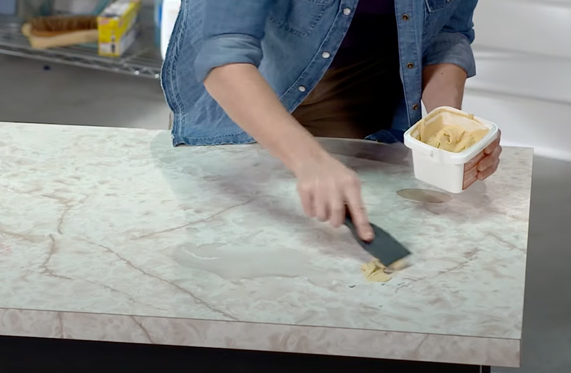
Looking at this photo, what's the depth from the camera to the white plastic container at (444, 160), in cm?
I'd estimate 170.7cm.
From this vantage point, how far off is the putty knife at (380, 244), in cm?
162.6cm from the camera.
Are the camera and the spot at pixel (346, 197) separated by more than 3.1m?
No.
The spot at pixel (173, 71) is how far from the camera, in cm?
199.1cm from the camera.
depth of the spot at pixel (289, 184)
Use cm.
It's about 181.2cm away.
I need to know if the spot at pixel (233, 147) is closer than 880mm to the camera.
No.
